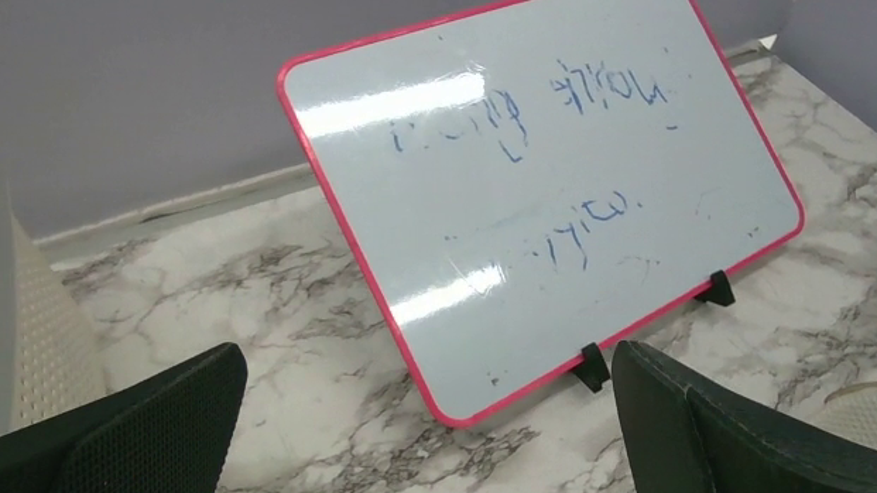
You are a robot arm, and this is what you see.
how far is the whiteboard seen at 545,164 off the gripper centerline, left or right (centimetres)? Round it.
The off-center distance of the whiteboard seen at 545,164 from the gripper centerline is 8 cm right.
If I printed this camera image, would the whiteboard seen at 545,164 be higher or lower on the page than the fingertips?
In the camera image, the whiteboard seen at 545,164 appears higher than the fingertips.
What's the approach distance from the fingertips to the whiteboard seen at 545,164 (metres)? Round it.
Measured along the approach axis, the fingertips are short of the whiteboard seen at 545,164 by 0.31 m.
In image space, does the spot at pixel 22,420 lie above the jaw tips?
No.
